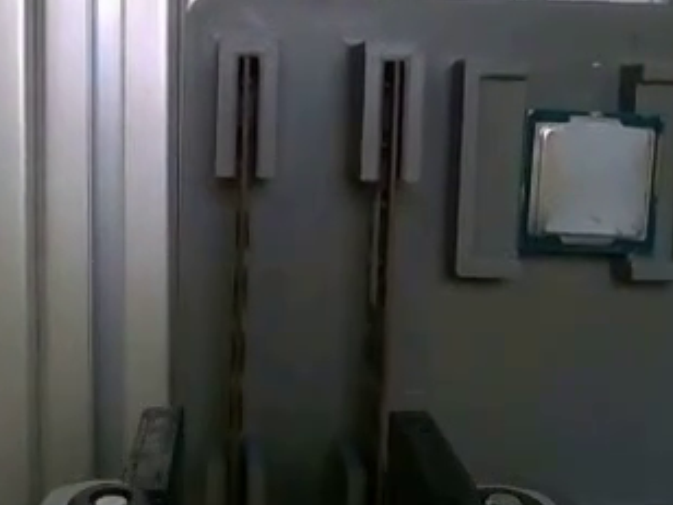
Does the square silver chip need to be pushed right or left to be horizontally centred in the photo?
Answer:
Left.
On screen, relative to the square silver chip, is the grey parts tray near [582, 377] up or down?
Answer:
Down.
If we moved the grey parts tray near [582, 377] instead of the camera, which way sideways would it need to go to be horizontally centred in the photo?
Answer:
Left.
Do you think the square silver chip is narrow enough for the gripper fingers if they open to 4.4 cm? Reply YES or NO.
Answer:
YES.
